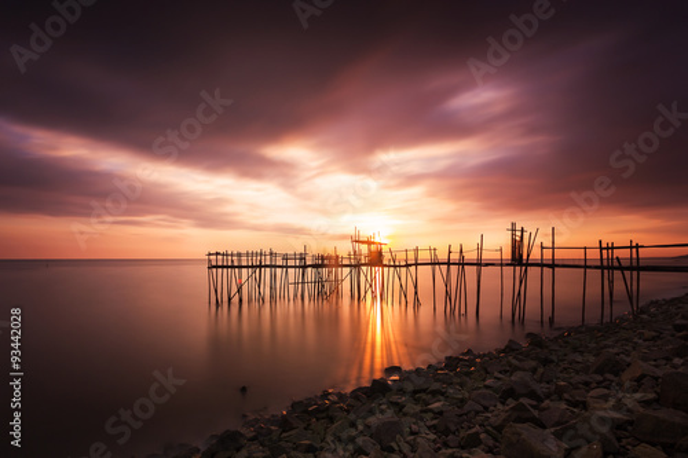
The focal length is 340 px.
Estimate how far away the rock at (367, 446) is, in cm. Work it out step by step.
Edges: (355, 446), (379, 446)
True size: about 36.2 cm
Apparent size = 379 - 355 = 24 px
Distance from the camera = focal length * true size / apparent size = 340 * 36.2 / 24 = 512.8 cm
